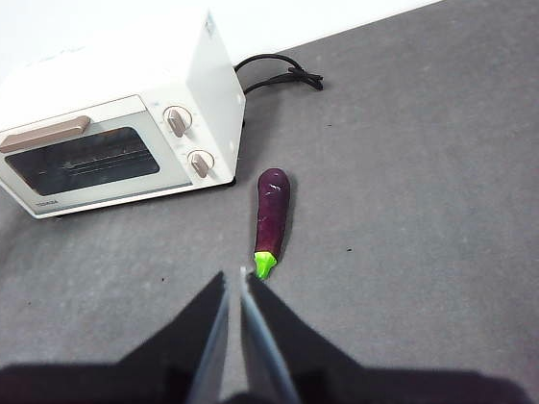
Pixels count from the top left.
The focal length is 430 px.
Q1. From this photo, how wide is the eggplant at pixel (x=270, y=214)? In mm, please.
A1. Somewhere near 38 mm.

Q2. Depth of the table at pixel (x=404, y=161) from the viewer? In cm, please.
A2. Maybe 57.8 cm.

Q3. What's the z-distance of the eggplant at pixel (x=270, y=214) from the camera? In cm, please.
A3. About 54.7 cm.

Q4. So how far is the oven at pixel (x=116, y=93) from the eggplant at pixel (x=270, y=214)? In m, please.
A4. Estimated: 0.242 m.

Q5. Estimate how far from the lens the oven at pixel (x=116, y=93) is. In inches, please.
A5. 21.1 in.

